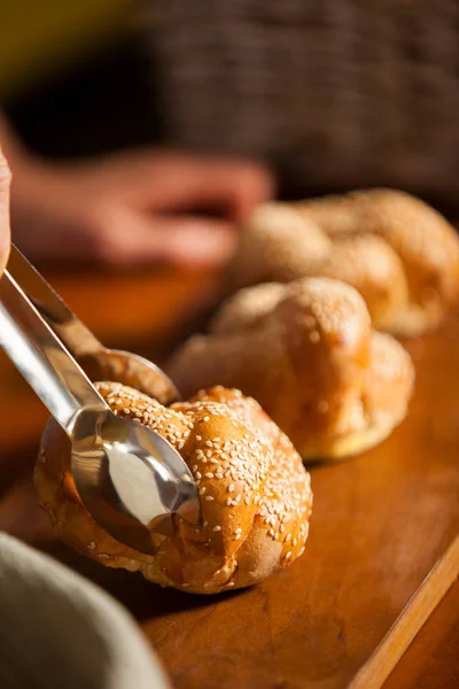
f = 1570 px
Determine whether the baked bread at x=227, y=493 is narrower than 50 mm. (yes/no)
no

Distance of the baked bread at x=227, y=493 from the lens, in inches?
19.7 in or so.

